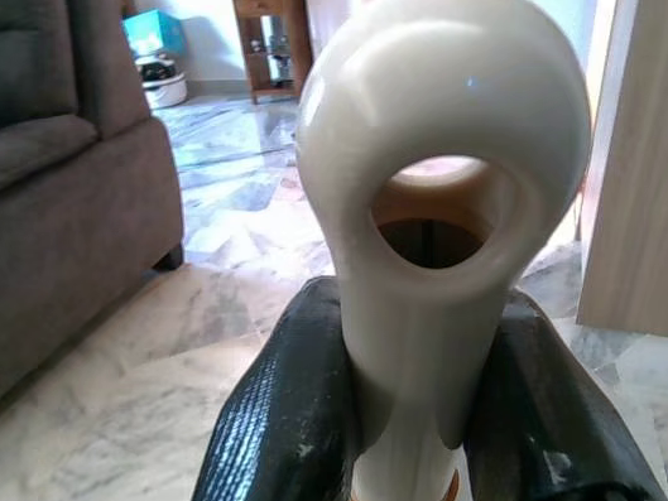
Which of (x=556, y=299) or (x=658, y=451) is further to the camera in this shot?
(x=556, y=299)

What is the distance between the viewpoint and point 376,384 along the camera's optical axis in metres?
0.070

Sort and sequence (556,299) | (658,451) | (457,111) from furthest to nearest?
(556,299) → (658,451) → (457,111)

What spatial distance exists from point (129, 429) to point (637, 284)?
3.568ft

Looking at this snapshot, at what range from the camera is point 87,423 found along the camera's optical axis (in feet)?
3.616

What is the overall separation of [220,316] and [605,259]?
0.927m

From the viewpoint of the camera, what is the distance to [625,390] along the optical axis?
96.0 centimetres

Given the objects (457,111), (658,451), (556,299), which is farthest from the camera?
(556,299)

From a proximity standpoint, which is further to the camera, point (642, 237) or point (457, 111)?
point (642, 237)

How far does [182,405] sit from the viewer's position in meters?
1.108

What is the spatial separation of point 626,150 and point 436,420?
1005 millimetres

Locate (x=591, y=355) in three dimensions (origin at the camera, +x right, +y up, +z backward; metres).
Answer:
(0.545, -0.222, -1.048)

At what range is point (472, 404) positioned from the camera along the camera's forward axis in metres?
0.074

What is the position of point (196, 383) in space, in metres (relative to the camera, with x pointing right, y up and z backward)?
(-0.305, -0.297, -1.160)

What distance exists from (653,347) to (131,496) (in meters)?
1.072

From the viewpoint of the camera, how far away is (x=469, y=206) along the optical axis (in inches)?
2.49

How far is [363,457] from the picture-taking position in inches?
3.44

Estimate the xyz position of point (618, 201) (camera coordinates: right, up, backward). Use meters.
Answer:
(0.545, 0.094, -0.956)

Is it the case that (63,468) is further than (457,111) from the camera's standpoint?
Yes

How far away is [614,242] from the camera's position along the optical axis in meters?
0.998

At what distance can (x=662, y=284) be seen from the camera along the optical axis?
1.001 m

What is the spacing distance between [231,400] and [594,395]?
0.167 ft

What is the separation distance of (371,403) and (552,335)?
0.096ft
